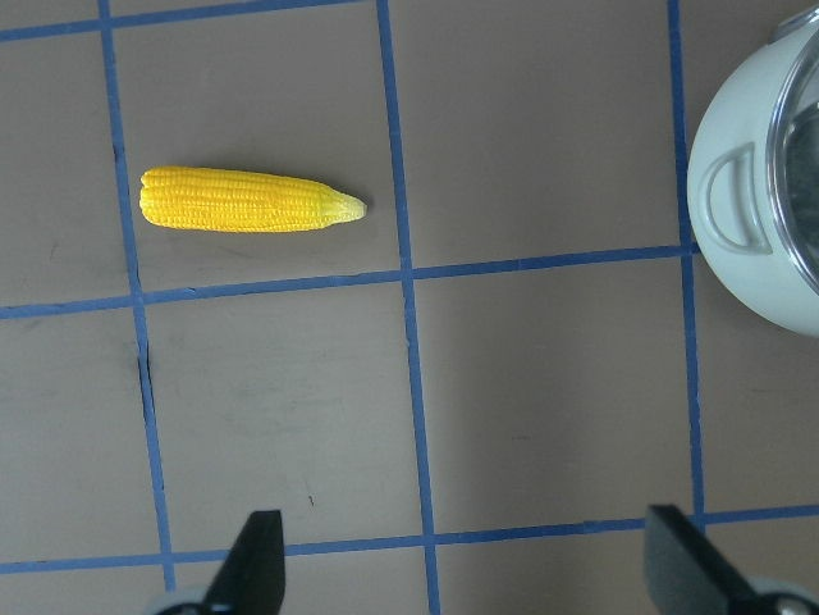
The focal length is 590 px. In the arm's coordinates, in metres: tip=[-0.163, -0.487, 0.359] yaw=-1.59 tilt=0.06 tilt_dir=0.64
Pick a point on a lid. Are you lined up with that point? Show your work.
Lid: at (783, 165)
Spot straight below the gripper: (443, 352)
Offset right in the picture ≈ 0.209 m
Offset up in the picture ≈ 0.133 m
Picture right, in the arm's axes = (cos(yaw), sin(yaw)) = (cos(-1.59), sin(-1.59)) = (-0.019, -1.000)
Picture up, in the arm's axes = (-sin(yaw), cos(yaw)) = (1.000, -0.019)
Move = offset right × picture right + offset up × picture up = 0.209 × (-0.019, -1.000) + 0.133 × (1.000, -0.019) = (0.129, -0.212) m
Goal = tip + move = (-0.163, -0.487) + (0.129, -0.212) = (-0.034, -0.699) m
Distance to move = √(0.129² + (-0.212)²) = 0.248 m
Lined up (within 0.02 m)? 0.248 ≥ 0.02, so no
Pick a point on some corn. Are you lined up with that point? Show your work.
Corn: at (181, 197)
Spot straight below the gripper: (443, 352)
Offset right in the picture ≈ -0.207 m
Offset up in the picture ≈ 0.130 m
Picture right, in the arm's axes = (cos(yaw), sin(yaw)) = (cos(-1.59), sin(-1.59)) = (-0.019, -1.000)
Picture up, in the arm's axes = (-sin(yaw), cos(yaw)) = (1.000, -0.019)
Move = offset right × picture right + offset up × picture up = -0.207 × (-0.019, -1.000) + 0.130 × (1.000, -0.019) = (0.134, 0.205) m
Goal = tip + move = (-0.163, -0.487) + (0.134, 0.205) = (-0.029, -0.282) m
Distance to move = √(0.134² + 0.205²) = 0.245 m
Lined up (within 0.02 m)? 0.245 ≥ 0.02, so no
